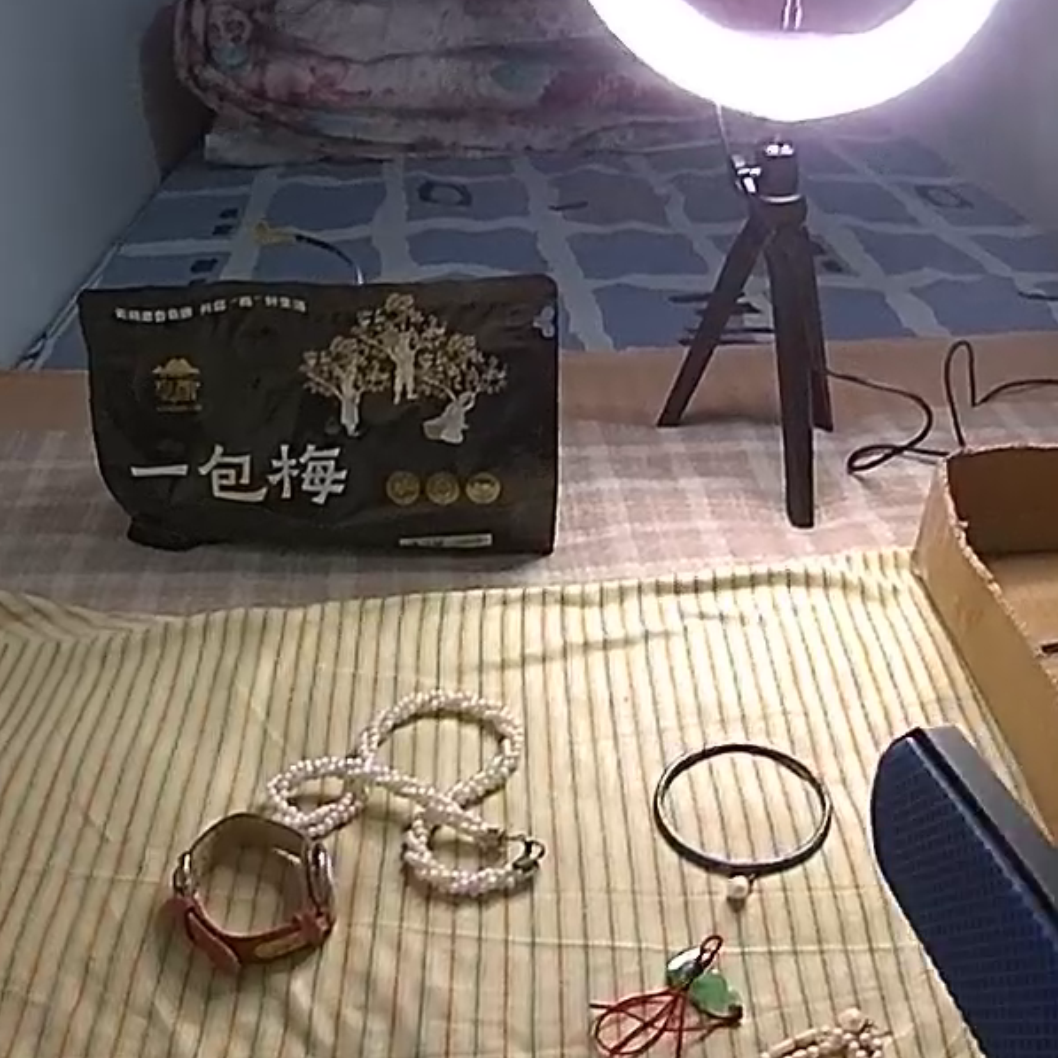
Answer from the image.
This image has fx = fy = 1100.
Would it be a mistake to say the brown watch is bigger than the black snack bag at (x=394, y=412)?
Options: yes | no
yes
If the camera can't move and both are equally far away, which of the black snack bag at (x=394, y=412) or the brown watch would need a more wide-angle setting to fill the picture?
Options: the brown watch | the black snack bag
the black snack bag
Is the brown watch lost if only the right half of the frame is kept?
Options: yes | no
yes
